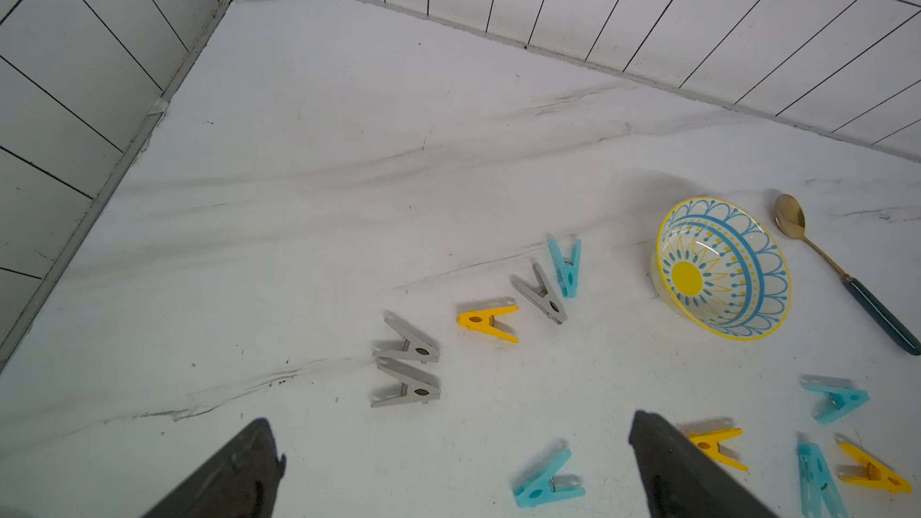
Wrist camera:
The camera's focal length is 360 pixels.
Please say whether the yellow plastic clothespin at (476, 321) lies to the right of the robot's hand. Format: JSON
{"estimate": true}
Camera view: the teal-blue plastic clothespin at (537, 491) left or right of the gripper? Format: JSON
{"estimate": "right"}
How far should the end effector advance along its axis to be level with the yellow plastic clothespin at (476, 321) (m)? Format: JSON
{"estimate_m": 0.190}
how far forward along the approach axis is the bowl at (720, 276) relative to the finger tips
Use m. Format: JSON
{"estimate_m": 0.234}
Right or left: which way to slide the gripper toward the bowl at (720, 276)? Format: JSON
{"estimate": "right"}
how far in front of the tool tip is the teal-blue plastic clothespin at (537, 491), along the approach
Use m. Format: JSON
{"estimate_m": 0.103}
